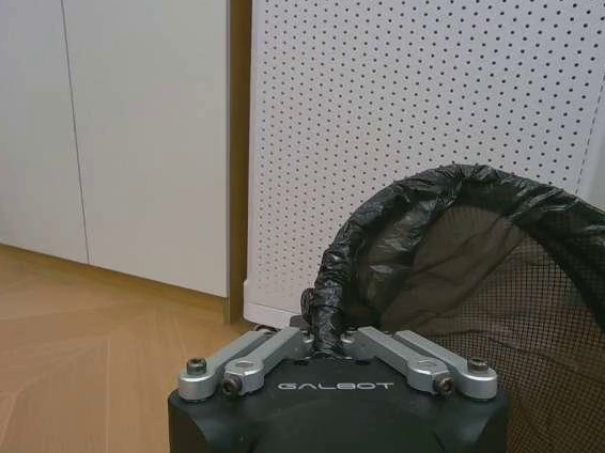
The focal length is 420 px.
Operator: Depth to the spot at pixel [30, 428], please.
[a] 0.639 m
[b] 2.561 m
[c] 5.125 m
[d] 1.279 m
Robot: a
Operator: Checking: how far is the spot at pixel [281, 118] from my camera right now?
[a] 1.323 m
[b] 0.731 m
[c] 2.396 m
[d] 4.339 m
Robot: b
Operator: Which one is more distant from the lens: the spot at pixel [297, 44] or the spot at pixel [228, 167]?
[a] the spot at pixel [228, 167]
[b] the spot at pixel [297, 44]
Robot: a
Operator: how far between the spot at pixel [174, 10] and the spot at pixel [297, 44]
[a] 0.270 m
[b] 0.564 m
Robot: a
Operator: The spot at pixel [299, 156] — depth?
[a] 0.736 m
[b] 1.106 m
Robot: a
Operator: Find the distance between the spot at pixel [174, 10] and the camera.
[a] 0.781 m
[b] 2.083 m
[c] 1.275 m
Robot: a
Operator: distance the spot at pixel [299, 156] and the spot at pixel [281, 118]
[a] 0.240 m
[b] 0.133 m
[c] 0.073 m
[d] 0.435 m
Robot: c
